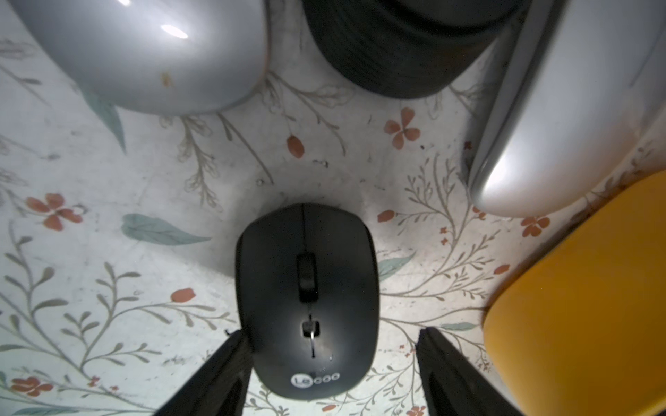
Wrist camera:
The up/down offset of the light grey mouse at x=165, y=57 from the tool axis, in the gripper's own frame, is 93mm up.
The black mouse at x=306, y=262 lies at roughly 81mm from the camera.
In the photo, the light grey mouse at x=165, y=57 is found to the left of the gripper.
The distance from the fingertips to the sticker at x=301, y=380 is 17mm.
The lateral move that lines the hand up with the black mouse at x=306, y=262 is 9mm left.
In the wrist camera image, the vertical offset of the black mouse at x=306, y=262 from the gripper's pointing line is 36mm up.
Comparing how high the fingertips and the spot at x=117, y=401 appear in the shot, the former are higher.
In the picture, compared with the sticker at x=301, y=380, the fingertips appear higher.
